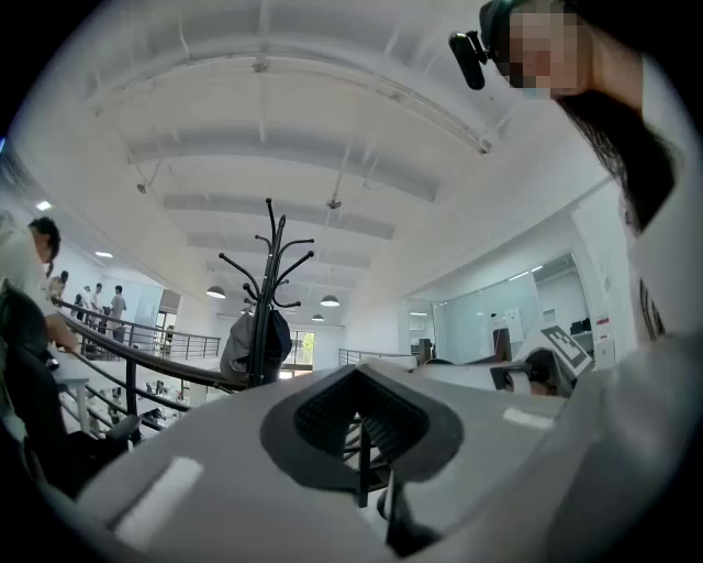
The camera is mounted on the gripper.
proximity winner the spot at pixel x=363, y=266 vs the spot at pixel x=409, y=191: the spot at pixel x=409, y=191
which farther the spot at pixel x=443, y=203 vs the spot at pixel x=412, y=255: the spot at pixel x=412, y=255
the spot at pixel x=344, y=330 z-depth: 5.7 metres
3D distance between the spot at pixel x=344, y=330 and the spot at pixel x=413, y=363: 3.3 metres
the spot at pixel x=487, y=300 depth: 3.3 metres
